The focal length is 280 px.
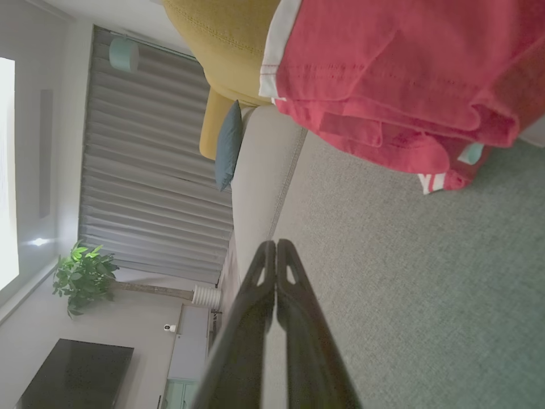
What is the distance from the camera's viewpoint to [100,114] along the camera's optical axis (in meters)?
3.511

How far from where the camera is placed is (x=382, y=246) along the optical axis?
0.186 metres

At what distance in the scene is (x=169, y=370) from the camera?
7.825 ft

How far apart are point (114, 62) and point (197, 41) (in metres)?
3.032

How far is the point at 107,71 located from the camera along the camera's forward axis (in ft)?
11.120

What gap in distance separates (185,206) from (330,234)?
395.3 cm

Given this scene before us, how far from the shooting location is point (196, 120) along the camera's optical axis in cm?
370.0

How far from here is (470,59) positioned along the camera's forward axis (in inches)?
4.26

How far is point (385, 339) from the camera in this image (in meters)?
0.166

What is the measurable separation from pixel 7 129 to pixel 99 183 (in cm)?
121.5

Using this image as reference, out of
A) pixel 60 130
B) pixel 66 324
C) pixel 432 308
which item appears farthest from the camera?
pixel 60 130

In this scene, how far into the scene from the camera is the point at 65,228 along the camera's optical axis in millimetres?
3821

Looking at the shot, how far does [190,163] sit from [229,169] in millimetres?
2290

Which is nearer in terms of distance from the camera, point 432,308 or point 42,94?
point 432,308

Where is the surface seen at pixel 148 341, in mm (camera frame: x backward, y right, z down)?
(-2996, -1389, 1532)

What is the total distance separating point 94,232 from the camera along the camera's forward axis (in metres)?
3.907

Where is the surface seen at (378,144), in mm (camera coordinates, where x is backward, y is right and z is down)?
(-145, 54, -30)

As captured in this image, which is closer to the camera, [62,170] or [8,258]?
[8,258]

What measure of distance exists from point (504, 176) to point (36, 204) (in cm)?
440.7

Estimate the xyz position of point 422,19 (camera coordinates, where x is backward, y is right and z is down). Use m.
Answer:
(-0.118, 0.062, -0.076)

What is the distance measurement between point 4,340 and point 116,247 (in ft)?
5.441

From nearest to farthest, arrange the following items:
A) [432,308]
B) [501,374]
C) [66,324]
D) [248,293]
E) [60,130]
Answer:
[248,293]
[501,374]
[432,308]
[66,324]
[60,130]

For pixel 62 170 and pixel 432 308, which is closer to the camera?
pixel 432 308
